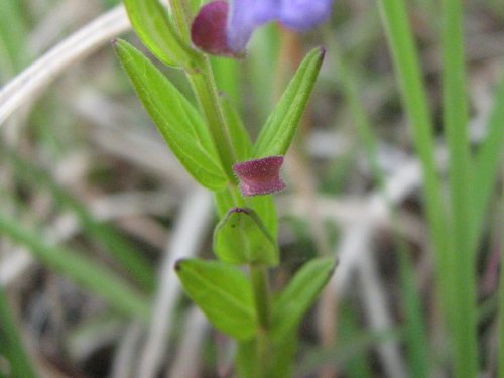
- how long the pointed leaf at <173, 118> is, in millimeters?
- Roughly 21 millimeters.
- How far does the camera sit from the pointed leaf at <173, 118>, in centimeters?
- Roughly 12.9 centimeters.
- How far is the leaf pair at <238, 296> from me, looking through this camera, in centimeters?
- Roughly 14.5 centimeters.
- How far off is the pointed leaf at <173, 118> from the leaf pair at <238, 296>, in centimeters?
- Roughly 2.9 centimeters.
